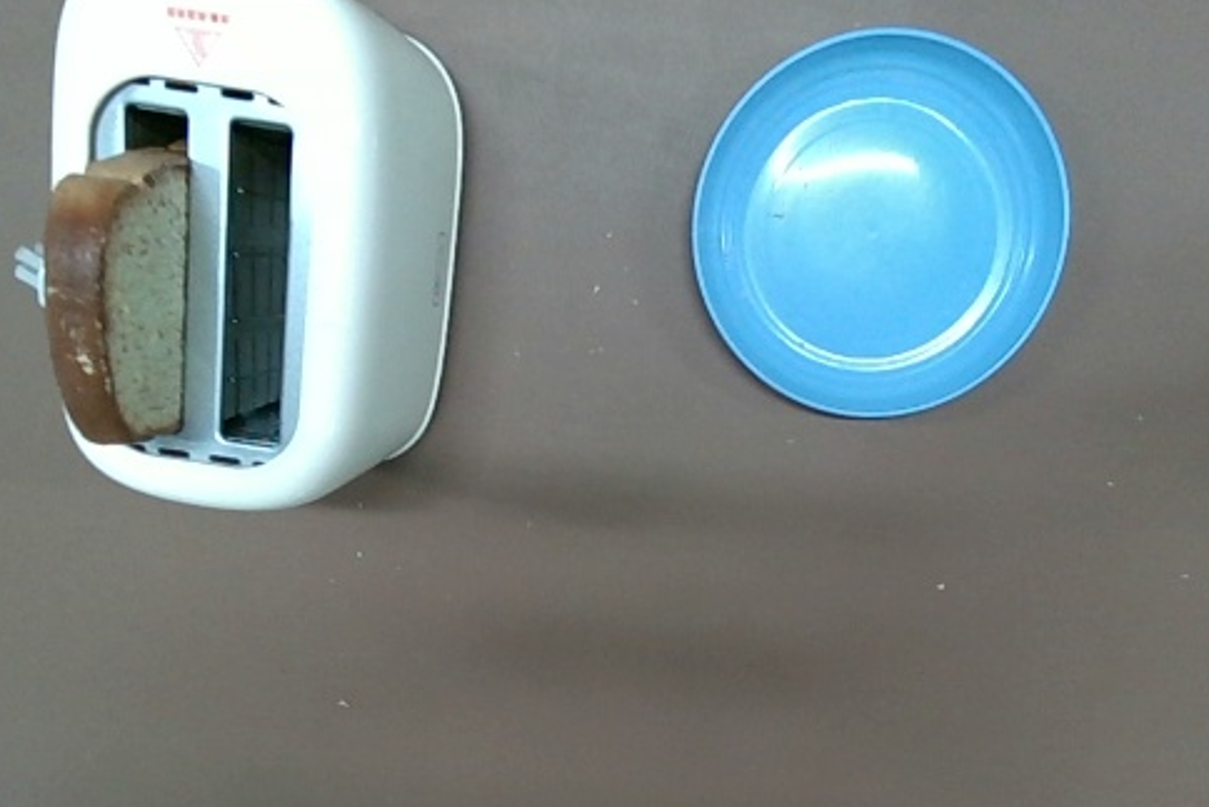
Q: Does hugging the right side of the frame give less or more clearance from the toaster than hugging the left side?
A: more
Q: If a hook dragged the toaster horizontally until it lined up with the picture's centre, would it move right or left?
A: right
Q: For the blue plate @ (880, 198) to come late in a sideways sweep across the picture, which side should the sweep start on, left or right?
A: left
Q: From which side should air be blown at the blue plate @ (880, 198) to move it toward the photo's middle, right or left?
A: right
